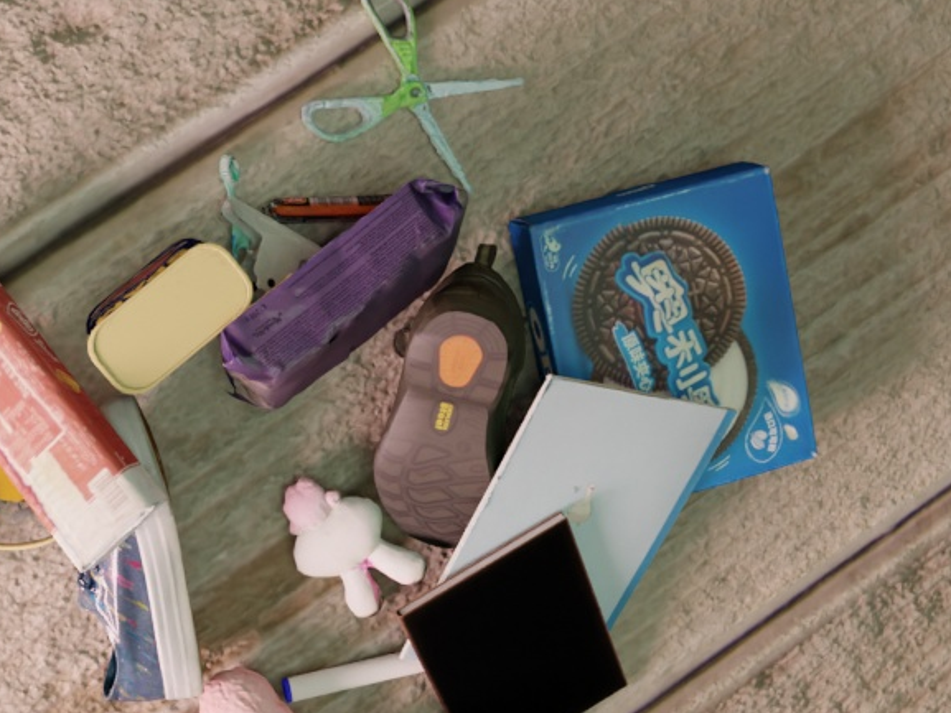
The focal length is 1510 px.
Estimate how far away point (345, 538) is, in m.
1.113
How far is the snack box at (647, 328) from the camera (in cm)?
115.5
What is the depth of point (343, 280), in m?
1.027
